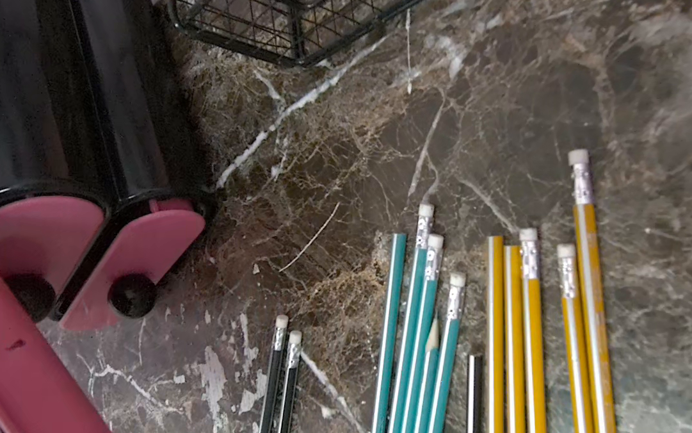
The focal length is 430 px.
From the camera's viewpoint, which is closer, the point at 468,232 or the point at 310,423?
the point at 468,232

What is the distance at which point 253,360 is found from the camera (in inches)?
12.06

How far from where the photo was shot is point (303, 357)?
0.270 metres

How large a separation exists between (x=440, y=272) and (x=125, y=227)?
20.4 cm

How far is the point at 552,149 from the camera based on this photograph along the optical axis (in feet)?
0.533

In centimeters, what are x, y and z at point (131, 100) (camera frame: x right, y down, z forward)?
(-13.7, -7.0, 31.9)

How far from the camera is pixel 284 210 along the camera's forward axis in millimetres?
282

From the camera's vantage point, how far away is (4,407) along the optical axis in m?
0.207

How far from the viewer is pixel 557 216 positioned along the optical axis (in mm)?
161

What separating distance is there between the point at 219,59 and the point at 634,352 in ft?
1.024

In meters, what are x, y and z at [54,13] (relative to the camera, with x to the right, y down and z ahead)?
(-0.182, -0.121, 0.323)

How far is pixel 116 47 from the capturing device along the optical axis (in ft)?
1.095

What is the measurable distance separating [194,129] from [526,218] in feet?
0.892

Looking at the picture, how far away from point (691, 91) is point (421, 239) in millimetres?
119

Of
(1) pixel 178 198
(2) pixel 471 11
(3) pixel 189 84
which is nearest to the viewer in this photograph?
(2) pixel 471 11

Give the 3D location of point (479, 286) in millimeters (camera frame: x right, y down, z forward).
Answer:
(61, 30, 186)

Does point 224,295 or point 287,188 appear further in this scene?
point 224,295

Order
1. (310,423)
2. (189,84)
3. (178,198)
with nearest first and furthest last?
(310,423), (178,198), (189,84)

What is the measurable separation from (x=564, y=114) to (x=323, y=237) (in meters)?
0.147

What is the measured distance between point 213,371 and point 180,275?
7.9cm

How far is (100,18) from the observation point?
341mm

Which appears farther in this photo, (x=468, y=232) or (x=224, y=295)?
(x=224, y=295)

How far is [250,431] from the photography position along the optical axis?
31.0cm
